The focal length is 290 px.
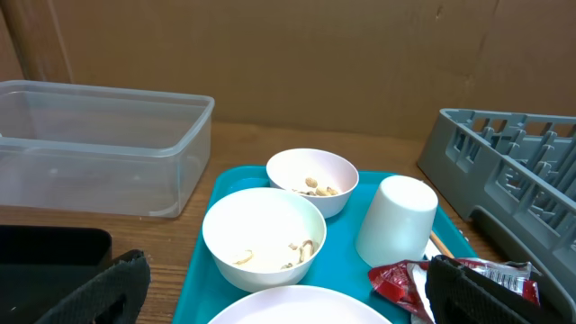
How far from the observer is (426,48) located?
0.539 metres

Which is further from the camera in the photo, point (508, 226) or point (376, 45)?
point (376, 45)

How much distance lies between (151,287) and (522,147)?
56.9cm

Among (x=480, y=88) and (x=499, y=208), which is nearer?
(x=499, y=208)

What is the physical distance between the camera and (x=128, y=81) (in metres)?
0.575

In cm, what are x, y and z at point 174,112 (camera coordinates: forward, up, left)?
(44.4, 7.8, 17.5)

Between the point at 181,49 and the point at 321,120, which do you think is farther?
the point at 321,120

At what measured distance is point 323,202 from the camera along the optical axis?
0.337 meters

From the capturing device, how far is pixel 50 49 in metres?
0.546

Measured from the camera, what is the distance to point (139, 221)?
344mm

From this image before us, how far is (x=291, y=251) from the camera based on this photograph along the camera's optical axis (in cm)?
30.5

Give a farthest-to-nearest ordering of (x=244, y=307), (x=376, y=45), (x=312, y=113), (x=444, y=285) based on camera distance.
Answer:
(x=312, y=113), (x=376, y=45), (x=244, y=307), (x=444, y=285)

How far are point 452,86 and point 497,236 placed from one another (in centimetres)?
33.6

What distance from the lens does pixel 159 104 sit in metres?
0.439

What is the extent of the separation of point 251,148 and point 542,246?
41.5cm

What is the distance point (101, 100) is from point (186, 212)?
232 millimetres

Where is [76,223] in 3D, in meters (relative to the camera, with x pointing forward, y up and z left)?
(0.333, -0.070, 0.243)

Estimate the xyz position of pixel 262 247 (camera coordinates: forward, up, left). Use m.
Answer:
(0.310, -0.090, 0.028)

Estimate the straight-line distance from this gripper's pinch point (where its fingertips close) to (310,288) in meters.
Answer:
0.170

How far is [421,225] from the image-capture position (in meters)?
0.279

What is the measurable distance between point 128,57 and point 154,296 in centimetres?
46.9

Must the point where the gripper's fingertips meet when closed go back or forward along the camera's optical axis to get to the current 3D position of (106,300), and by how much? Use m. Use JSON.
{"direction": "back", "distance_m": 0.021}

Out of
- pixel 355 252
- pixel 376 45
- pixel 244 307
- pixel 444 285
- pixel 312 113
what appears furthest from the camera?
pixel 312 113

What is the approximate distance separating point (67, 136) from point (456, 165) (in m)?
0.603

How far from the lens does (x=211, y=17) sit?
51.6 cm

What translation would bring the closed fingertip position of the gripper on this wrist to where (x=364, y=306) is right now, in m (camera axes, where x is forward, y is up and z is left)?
(0.144, -0.084, -0.063)

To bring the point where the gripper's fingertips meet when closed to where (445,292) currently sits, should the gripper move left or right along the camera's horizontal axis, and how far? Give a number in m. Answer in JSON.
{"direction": "right", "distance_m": 0.047}
